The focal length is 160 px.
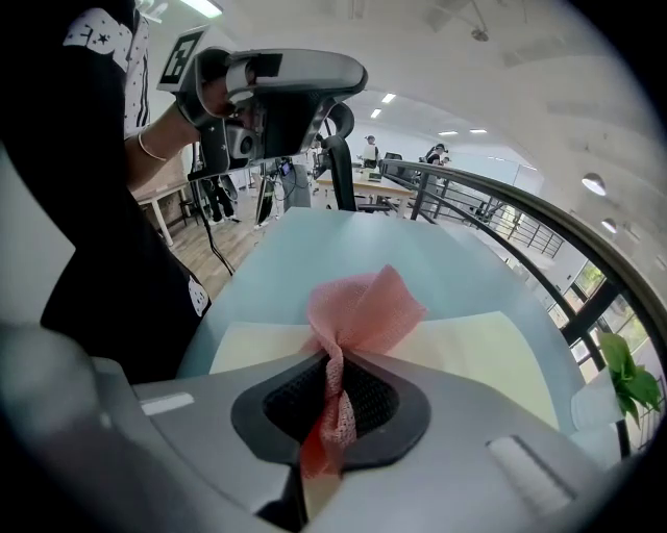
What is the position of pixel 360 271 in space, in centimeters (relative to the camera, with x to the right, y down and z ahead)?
(5.1, 0.1, 29.1)

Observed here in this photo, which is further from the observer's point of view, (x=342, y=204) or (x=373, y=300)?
(x=342, y=204)

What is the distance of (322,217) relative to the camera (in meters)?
0.50

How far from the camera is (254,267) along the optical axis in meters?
0.28

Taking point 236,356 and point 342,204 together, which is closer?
point 236,356

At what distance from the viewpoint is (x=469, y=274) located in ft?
1.05

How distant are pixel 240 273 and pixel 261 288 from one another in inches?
2.50

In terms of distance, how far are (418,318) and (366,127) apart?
5.91 metres

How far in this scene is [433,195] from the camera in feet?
3.47

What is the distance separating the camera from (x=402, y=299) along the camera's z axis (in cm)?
12.3

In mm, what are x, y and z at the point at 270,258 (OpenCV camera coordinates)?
(-124, -24, 303)

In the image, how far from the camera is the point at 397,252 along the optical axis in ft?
1.19

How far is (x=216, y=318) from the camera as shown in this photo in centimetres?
18.8

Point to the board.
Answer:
(474, 352)

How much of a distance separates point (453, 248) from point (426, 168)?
3.611ft

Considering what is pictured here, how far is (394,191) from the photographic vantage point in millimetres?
1173

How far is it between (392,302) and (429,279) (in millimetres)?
225

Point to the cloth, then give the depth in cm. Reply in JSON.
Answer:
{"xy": [361, 310], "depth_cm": 11.7}

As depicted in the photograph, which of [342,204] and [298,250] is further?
[342,204]
